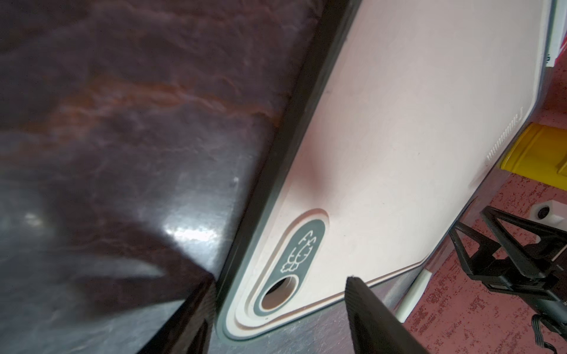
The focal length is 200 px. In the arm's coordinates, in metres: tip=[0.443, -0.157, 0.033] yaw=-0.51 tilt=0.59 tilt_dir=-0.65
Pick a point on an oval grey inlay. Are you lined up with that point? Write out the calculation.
Oval grey inlay: pixel (290, 264)
Where the gripper would land: (269, 267)
Gap right in the image ≈ 0.014 m
Gap up in the image ≈ -0.008 m
Image right, in the arm's axes = (cos(yaw), sin(yaw)) = (cos(-0.51), sin(-0.51)) = (0.873, -0.488)
Image up, in the arm's axes = (-sin(yaw), cos(yaw)) = (0.488, 0.873)
Move = gap right × image right + gap up × image up = 0.014 × (0.873, -0.488) + (-0.008) × (0.488, 0.873) = (0.008, -0.014) m
Goal = tip + move = (0.443, -0.157) + (0.008, -0.014) = (0.451, -0.171) m
Distance to move = √(0.008² + (-0.014)²) = 0.016 m
Lined up (within 0.02 m)? 0.016 < 0.02, so yes
